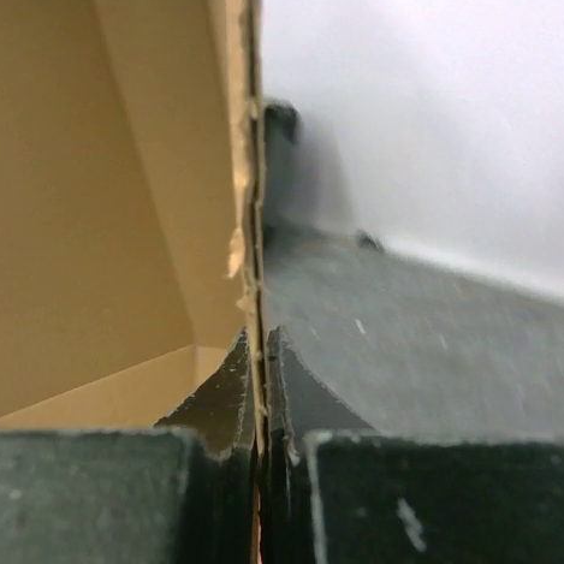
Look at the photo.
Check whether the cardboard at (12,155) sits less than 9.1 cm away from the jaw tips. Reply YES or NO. NO
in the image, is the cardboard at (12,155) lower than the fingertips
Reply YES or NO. NO
